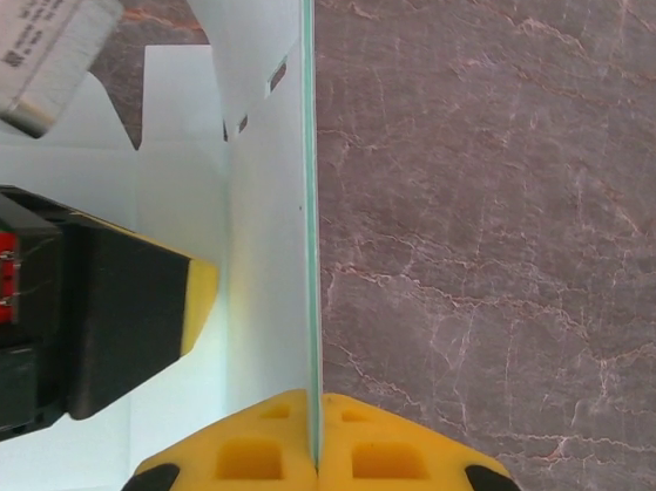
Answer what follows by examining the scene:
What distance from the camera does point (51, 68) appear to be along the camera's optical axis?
10.9cm

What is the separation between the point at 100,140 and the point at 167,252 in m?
0.09

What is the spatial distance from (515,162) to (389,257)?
8.5 centimetres

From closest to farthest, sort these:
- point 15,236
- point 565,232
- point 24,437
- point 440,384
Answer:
1. point 15,236
2. point 24,437
3. point 440,384
4. point 565,232

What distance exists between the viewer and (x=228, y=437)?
7.2 centimetres

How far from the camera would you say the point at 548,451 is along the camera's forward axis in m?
0.22

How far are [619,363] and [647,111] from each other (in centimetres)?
13.9

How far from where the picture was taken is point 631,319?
0.24 meters

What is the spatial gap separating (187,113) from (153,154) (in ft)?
0.08

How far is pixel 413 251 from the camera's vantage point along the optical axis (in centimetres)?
22.0

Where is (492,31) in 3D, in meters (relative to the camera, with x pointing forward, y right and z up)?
(0.240, 0.086, 0.113)

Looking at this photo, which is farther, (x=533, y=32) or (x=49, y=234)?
(x=533, y=32)

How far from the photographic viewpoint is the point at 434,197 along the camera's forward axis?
22.5cm

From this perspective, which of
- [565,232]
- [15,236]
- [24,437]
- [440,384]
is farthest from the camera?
[565,232]

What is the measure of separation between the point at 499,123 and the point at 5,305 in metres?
0.22

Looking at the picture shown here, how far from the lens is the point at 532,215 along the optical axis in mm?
234

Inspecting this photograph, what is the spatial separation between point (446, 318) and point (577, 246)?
8.2 centimetres

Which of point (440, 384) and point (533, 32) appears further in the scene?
point (533, 32)

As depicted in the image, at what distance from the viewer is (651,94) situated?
0.26 m

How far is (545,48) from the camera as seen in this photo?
0.805ft

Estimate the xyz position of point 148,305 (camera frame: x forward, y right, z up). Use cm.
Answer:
(14.4, -5.7, -1.9)

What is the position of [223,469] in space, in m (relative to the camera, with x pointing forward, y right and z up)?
(0.069, -0.016, -0.034)

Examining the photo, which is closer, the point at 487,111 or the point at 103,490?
the point at 103,490
